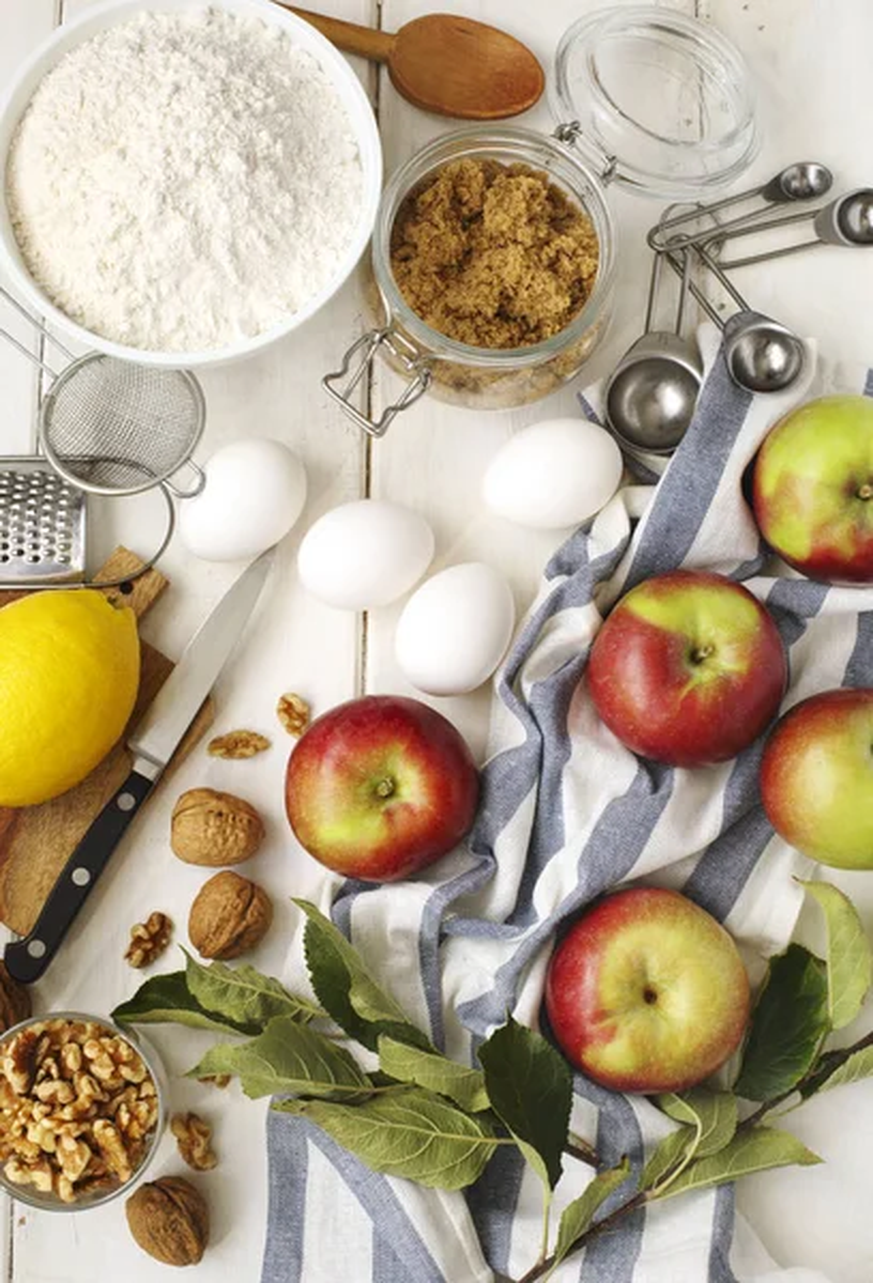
How much is the width of the walnut shell at pixel (x=215, y=828)?
3.0 cm
Ignore everything else; how wide is the metal sieve at pixel (x=123, y=426)?
6.9 cm
I want to know how far the white egg at pixel (x=364, y=554) is from the camera.
83.6 cm
Find the true width of the metal measuring spoon at pixel (x=655, y=381).
3.7 cm
Tell me how long the green leaf at pixel (x=407, y=1136) is, end to end.
8.7 cm
What's the spatial distance between the green apple at pixel (x=647, y=993) and the walnut shell at pixel (x=215, y=828)?
18.8 cm
For a two-finger grasp, how wide is the green apple at pixel (x=647, y=993)?
7.9 cm
